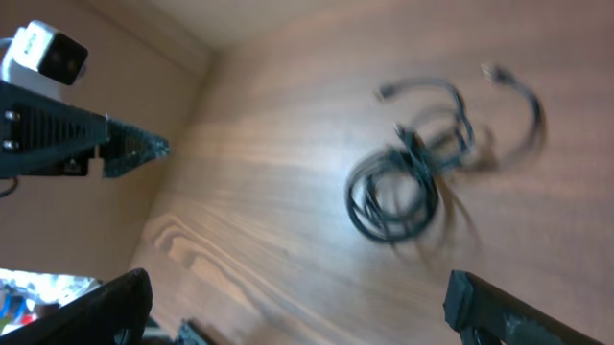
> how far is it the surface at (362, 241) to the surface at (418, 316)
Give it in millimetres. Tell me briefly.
Roughly 119 mm in a straight line.
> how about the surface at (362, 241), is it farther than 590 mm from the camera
nope
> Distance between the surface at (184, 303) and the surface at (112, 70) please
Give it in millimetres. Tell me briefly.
Roughly 649 mm in a straight line.
